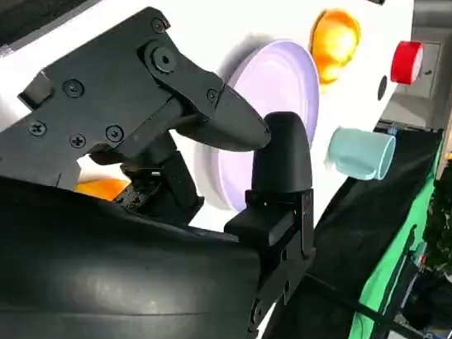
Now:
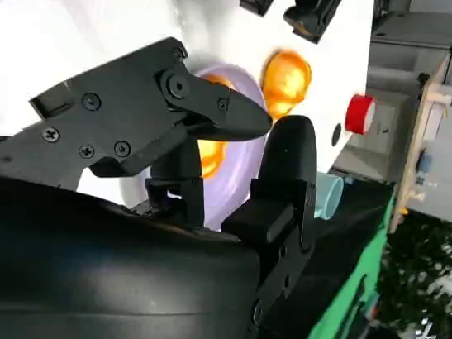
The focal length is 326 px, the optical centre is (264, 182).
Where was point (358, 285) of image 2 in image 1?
[408, 236]
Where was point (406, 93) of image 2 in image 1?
[451, 27]
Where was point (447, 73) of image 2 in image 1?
out of view
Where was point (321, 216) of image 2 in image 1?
[376, 177]
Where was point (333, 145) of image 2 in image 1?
[379, 99]
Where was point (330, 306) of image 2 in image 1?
[382, 258]
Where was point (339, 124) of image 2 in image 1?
[384, 77]
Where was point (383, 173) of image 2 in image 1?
[428, 118]
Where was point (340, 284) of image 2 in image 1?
[391, 237]
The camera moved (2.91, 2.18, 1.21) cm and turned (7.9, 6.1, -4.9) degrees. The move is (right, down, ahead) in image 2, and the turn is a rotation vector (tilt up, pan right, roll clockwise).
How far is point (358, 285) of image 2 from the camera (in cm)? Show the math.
In image 1: (408, 236)
Lens distortion: small
Without the rotation = (408, 236) rotated by (-7.9, -6.1, 4.9) degrees = (365, 291)
Parallax in x = 365 - 358 = 7 px, too small to triangulate
Depth by eye ≈ 109.2 cm
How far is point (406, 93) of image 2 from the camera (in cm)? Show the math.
In image 1: (451, 27)
Lens distortion: small
Without the rotation = (451, 27) rotated by (-7.9, -6.1, 4.9) degrees = (409, 99)
Parallax in y = 99 - 93 = 6 px, too small to triangulate
Depth by eye ≈ 198.0 cm
